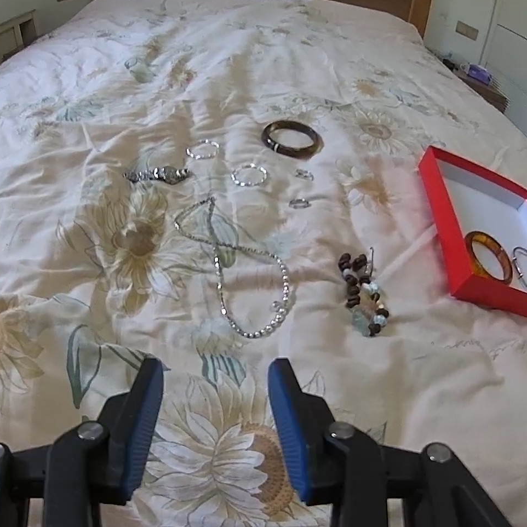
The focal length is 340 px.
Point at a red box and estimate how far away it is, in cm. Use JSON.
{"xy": [435, 184], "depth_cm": 31.4}
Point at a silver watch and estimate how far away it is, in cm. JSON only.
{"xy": [161, 175], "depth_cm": 34.9}
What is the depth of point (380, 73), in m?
0.631
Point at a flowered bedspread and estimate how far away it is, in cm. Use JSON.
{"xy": [2, 239], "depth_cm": 28.4}
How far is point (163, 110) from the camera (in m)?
0.411
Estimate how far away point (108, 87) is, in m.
0.480
